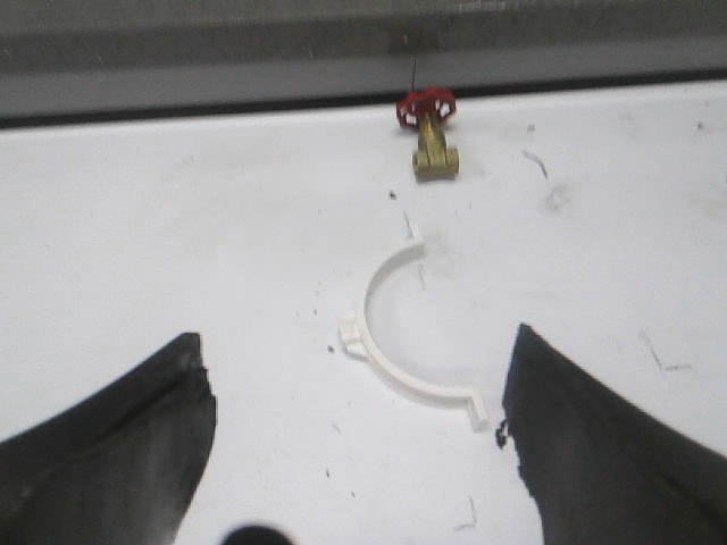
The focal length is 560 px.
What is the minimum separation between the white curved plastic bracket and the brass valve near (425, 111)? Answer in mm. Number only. 54
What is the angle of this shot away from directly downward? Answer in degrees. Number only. 35
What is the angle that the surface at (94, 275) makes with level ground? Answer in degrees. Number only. 0
